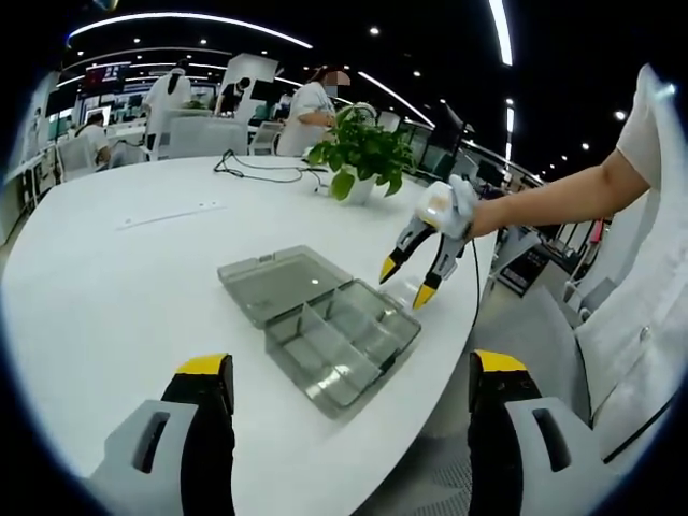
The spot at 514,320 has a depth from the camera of 28 centimeters.
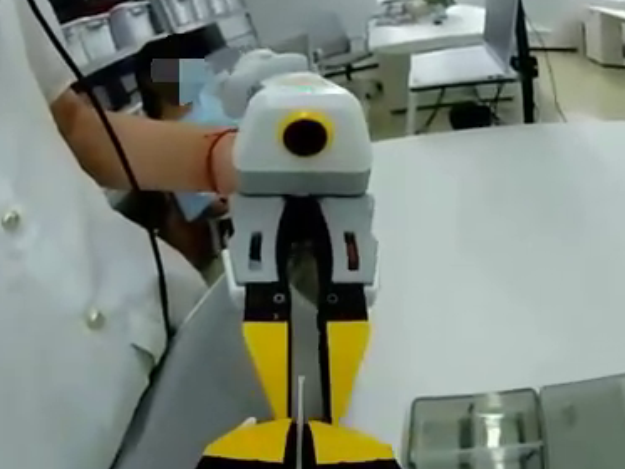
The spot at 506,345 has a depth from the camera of 33 centimeters.
